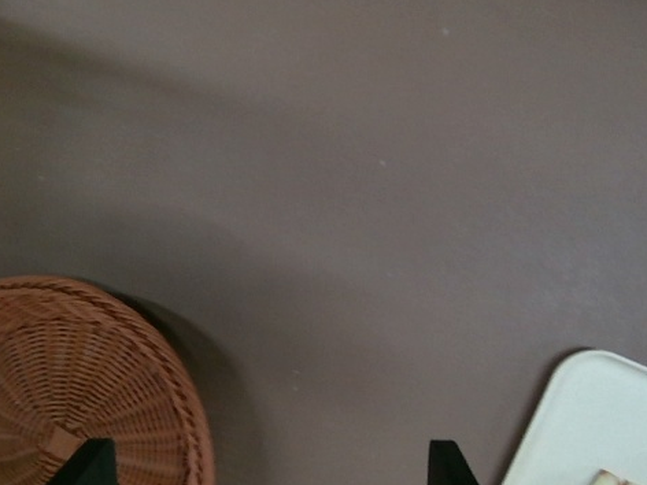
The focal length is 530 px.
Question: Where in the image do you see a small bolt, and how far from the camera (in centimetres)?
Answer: This image doesn't seem to have a small bolt in it.

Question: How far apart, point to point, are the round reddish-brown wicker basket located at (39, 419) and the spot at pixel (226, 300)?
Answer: approx 19.8 cm

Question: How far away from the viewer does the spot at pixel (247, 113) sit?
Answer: Somewhere near 44.9 cm.

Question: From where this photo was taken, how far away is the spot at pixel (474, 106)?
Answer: Around 42.2 cm.

